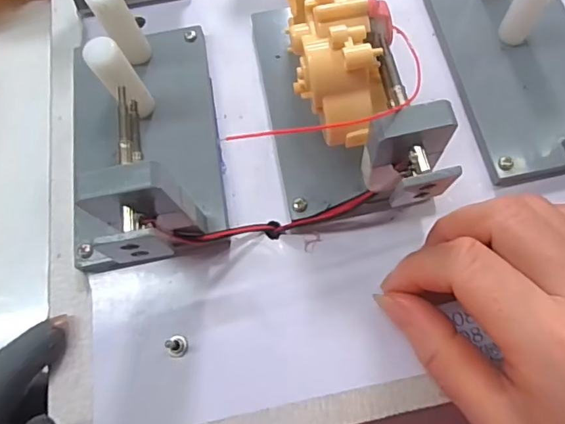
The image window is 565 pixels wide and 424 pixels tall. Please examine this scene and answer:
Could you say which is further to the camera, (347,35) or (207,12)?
(207,12)

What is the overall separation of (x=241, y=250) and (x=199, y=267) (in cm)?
2.1

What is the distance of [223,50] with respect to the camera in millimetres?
268

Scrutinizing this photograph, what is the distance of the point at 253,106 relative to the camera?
0.846 feet

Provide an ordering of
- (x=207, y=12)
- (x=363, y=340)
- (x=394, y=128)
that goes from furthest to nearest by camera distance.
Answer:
1. (x=207, y=12)
2. (x=363, y=340)
3. (x=394, y=128)

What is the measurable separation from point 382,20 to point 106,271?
166 mm

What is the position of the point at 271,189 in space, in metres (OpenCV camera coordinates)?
(-0.005, -0.012, 0.244)

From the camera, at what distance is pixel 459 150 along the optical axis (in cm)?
24.4

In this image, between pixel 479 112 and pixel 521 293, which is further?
pixel 479 112

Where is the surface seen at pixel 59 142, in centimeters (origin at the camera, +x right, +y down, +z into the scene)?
(-11.7, -3.8, 26.4)

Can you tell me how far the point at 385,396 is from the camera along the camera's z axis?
21.6 centimetres

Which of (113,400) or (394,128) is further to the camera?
(113,400)

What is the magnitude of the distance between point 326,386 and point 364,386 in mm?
16

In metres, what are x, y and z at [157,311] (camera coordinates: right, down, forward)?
(-0.055, 0.042, 0.233)

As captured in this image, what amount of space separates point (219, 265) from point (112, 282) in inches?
1.94

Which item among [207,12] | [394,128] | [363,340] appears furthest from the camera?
[207,12]

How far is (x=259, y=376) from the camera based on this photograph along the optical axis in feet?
0.73

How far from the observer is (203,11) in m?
0.28

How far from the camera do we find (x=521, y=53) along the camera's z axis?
0.24 metres

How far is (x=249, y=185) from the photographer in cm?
24.6

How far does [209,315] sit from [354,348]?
0.214 feet

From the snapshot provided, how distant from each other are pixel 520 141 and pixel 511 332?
10.0cm

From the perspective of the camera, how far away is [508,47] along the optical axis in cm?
24.4
